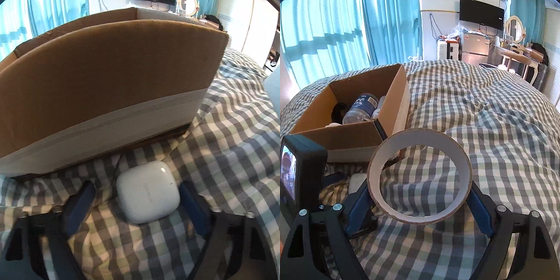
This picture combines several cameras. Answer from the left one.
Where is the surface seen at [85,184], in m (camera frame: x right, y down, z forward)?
(-0.042, 0.034, 0.093)

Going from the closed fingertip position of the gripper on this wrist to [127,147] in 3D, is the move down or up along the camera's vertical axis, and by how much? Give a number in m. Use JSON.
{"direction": "up", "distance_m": 0.036}

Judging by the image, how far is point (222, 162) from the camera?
9.7 cm

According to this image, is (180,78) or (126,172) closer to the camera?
(180,78)

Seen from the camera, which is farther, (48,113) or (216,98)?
(216,98)

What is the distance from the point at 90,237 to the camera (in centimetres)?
8.0

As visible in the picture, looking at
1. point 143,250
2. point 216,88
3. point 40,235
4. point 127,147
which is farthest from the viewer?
point 216,88

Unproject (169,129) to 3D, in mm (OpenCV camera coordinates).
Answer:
(26, -9, 114)

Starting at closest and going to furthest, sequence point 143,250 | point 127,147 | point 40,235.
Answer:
point 40,235, point 143,250, point 127,147

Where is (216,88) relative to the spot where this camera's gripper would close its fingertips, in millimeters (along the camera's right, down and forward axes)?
(113, -117, 28)

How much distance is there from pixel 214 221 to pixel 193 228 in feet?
0.124

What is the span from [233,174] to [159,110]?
0.083 metres

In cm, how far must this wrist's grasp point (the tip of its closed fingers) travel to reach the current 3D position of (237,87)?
20.4

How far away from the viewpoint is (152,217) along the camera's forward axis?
9.0 centimetres

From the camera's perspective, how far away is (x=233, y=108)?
0.131 m

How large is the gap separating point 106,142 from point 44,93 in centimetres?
5.5

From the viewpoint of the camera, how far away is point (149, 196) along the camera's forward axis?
0.096 metres

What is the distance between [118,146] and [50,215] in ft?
0.233

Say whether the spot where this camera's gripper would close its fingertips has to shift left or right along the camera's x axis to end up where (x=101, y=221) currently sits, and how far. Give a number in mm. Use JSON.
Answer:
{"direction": "left", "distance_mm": 29}

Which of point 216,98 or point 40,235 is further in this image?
point 216,98

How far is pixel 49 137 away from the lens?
0.211 feet

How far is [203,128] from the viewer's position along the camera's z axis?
120 millimetres

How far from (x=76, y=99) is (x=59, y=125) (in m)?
0.019

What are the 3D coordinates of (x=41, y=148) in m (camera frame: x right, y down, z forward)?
(-0.063, 0.005, 0.068)

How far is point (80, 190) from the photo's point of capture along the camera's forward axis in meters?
0.086

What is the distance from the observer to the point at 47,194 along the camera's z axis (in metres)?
0.092

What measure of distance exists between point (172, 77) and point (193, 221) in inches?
3.73
